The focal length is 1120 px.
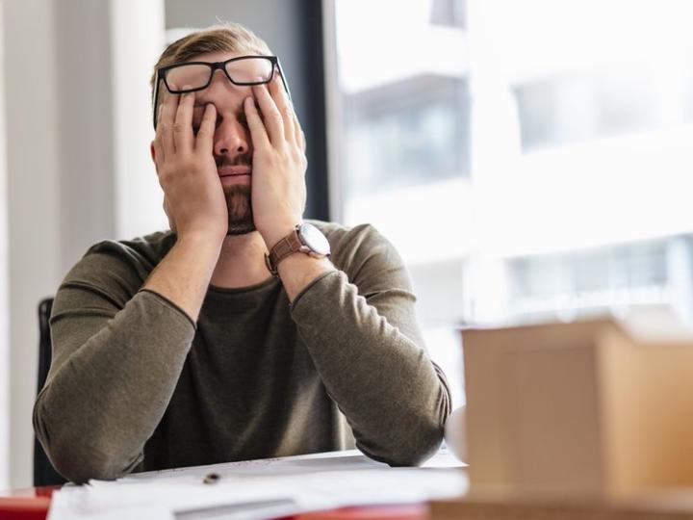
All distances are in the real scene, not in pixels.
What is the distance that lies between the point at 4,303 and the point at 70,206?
139cm

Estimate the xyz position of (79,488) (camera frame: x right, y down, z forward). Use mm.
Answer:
(-273, 233, 1139)

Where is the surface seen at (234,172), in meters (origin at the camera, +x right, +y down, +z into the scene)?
(-0.16, -0.12, 1.58)

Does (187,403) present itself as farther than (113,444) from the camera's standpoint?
Yes

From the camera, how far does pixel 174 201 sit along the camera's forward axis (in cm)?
154

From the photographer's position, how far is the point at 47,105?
2.87 metres

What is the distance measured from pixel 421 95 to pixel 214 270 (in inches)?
176

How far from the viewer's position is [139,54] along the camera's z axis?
8.92ft

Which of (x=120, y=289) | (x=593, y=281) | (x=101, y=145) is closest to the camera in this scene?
(x=120, y=289)

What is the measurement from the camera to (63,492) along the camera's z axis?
1.07 metres

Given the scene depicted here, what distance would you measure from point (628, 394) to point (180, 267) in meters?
0.92

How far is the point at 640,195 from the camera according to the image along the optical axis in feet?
17.2

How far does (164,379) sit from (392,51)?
2.22 m

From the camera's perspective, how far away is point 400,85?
550cm

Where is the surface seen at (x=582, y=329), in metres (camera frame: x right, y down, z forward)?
(0.11, 0.03, 0.54)

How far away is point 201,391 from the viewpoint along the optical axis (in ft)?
5.11

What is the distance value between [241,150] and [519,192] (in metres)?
3.77

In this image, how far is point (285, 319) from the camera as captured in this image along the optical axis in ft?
5.16

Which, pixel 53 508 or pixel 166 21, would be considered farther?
pixel 166 21

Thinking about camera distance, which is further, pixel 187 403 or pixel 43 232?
pixel 43 232

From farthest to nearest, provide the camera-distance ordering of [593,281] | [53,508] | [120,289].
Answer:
1. [593,281]
2. [120,289]
3. [53,508]

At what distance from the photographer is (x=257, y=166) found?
156 centimetres

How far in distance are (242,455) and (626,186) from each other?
4.06m
